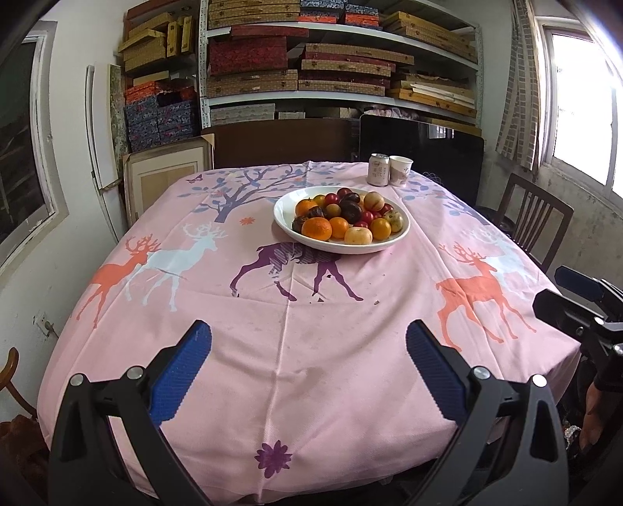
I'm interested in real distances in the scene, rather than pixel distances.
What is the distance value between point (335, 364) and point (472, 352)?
16.0cm

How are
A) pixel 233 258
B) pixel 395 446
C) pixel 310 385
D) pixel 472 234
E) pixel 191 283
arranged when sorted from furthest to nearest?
pixel 472 234 → pixel 233 258 → pixel 191 283 → pixel 310 385 → pixel 395 446

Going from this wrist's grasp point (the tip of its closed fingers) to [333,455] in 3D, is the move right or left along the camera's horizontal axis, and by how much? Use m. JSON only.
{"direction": "right", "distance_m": 0.020}

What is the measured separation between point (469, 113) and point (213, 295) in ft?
6.263

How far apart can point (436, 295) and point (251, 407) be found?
10.57 inches

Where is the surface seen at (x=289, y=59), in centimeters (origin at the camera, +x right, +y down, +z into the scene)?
(-11.4, -124.6, 113.2)

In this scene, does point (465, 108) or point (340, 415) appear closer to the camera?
point (340, 415)

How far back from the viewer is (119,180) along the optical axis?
45.97 inches

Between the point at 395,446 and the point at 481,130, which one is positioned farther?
the point at 481,130

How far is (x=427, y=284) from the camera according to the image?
1.044ft

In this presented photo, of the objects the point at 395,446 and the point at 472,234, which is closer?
the point at 395,446

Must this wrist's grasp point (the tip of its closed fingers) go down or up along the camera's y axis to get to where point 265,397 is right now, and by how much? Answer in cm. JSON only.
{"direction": "down", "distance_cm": 9.0}

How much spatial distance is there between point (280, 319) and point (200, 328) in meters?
0.179

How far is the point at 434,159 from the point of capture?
1312 mm

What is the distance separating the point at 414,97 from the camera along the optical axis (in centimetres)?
115.0

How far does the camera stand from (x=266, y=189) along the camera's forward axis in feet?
2.028

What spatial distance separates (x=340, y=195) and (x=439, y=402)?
47.2 cm

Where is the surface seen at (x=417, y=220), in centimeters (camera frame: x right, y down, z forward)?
(24.2, -7.9, 48.5)

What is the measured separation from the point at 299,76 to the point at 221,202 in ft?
3.563

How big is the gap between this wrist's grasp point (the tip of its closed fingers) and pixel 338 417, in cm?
11.0

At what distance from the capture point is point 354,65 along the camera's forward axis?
1.053 metres

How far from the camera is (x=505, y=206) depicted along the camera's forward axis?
78.1cm

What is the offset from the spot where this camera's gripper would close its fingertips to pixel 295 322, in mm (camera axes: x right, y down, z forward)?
(-14, 42, 140)

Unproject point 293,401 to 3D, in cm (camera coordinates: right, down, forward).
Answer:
(-1.3, 12.5, 18.0)

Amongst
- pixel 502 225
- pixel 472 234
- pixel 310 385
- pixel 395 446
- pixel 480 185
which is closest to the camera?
pixel 395 446

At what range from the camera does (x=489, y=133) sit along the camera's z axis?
122.1 centimetres

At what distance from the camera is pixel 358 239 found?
0.359 metres
